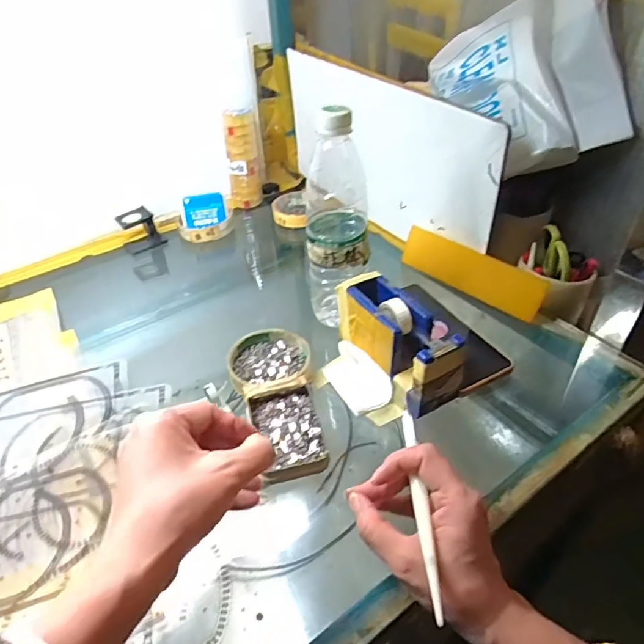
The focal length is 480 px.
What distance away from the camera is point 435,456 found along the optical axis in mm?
318

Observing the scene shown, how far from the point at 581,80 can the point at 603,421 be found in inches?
13.72

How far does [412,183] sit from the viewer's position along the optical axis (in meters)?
0.639

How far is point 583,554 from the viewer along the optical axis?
1.036 meters

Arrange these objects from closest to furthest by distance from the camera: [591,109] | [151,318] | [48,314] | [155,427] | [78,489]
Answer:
[155,427] → [78,489] → [591,109] → [48,314] → [151,318]

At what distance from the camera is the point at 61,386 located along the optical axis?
483mm

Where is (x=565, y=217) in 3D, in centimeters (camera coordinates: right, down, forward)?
(30.1, -12.9, 59.9)

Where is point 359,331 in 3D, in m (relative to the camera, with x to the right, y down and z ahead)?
(0.036, 0.009, 0.469)

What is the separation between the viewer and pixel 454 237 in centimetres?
60.7

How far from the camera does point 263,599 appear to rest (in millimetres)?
496

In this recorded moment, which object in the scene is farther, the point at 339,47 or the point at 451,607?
the point at 339,47

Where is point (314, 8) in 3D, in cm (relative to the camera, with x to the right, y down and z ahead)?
(-1.4, -56.1, 86.6)

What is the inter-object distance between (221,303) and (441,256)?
0.449m

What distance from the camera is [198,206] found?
72.2 cm

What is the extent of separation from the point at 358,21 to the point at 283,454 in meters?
0.783

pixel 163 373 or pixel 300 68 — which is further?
pixel 163 373

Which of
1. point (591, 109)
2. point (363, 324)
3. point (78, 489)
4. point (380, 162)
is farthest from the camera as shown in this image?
point (380, 162)

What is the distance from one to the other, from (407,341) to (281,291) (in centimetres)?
52.9

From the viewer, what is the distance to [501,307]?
0.565 meters

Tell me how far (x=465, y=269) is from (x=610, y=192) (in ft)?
0.576

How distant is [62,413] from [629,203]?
0.621 m

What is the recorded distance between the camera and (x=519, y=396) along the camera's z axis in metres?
0.671
